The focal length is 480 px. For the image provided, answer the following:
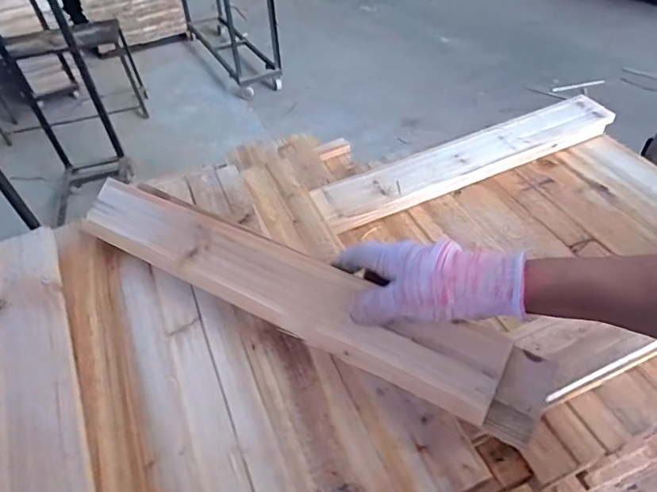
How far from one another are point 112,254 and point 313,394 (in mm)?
305

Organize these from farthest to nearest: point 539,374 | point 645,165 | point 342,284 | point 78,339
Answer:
1. point 645,165
2. point 78,339
3. point 342,284
4. point 539,374

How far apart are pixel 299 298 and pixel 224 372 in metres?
0.10

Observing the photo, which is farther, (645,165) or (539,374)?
(645,165)

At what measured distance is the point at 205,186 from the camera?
65.0 centimetres

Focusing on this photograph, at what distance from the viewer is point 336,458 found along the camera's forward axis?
0.39 m

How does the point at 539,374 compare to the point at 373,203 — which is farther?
the point at 373,203

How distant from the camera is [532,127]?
718 millimetres

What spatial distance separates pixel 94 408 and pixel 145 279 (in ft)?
0.49

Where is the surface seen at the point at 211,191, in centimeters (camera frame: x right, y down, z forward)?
(-15.8, -7.4, 64.3)

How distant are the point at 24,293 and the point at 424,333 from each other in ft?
1.33

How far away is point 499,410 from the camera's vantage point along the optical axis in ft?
1.24

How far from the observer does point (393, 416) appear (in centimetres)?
41.0

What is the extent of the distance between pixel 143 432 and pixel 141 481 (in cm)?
4.1

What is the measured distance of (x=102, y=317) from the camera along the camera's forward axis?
0.51m

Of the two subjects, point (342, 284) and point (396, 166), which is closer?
point (342, 284)

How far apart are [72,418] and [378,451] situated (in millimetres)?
257

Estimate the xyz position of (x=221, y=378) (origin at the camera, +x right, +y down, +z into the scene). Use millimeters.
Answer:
(-101, 125, 448)

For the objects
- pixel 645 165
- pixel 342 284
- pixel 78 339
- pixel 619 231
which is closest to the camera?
pixel 342 284

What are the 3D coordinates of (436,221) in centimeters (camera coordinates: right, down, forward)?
(14.9, -3.3, 65.5)

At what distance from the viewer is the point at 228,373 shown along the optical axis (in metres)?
0.45

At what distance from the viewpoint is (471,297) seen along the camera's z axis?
364 mm

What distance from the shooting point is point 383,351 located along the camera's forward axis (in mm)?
409
